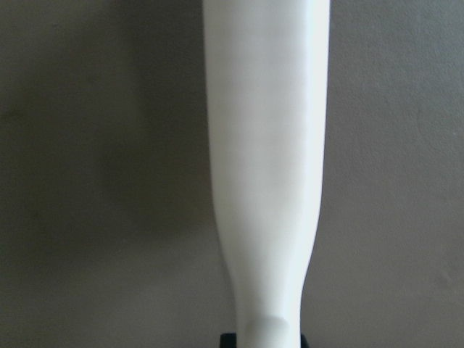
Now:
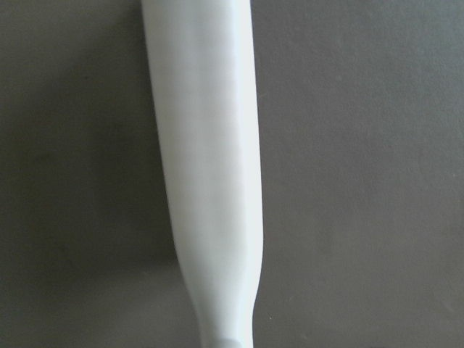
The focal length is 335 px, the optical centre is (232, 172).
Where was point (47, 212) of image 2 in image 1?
[19, 175]
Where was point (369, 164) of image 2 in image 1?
[365, 123]
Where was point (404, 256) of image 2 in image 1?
[400, 222]
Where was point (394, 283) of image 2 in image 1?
[389, 251]
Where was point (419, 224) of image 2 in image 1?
[417, 188]
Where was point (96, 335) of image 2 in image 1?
[76, 308]
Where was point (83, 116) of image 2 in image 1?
[54, 69]
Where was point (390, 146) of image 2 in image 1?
[388, 102]
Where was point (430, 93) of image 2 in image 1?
[431, 44]
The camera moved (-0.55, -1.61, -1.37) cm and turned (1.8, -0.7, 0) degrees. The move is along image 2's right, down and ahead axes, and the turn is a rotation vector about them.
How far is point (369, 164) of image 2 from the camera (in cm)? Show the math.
Same point in image 1: (365, 123)
Lens distortion: small
Corrected for the turn = (365, 123) rotated by (-1.8, 0.7, 0) degrees = (369, 133)
Disparity in y = 133 - 164 = -31 px
Pixels from centre = 133 - 172 = -39 px
Depth = (focal length · move down - pixels from centre · move ahead) / disparity = (335 · (-1.61) - (-39) · (-1.37)) / (-31) = (-539.35 - 53.43) / (-31) = -592.78 / (-31) = 19.1 cm
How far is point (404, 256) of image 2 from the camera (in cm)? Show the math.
Same point in image 1: (400, 222)
Lens distortion: small
Corrected for the turn = (400, 222) rotated by (-1.8, 0.7, 0) degrees = (406, 233)
Disparity in y = 233 - 256 = -23 px
Pixels from centre = 233 - 172 = 61 px
Depth = (focal length · move down - pixels from centre · move ahead) / disparity = (335 · (-1.61) - 61 · (-1.37)) / (-23) = (-539.35 - (-83.57)) / (-23) = -455.78 / (-23) = 19.8 cm
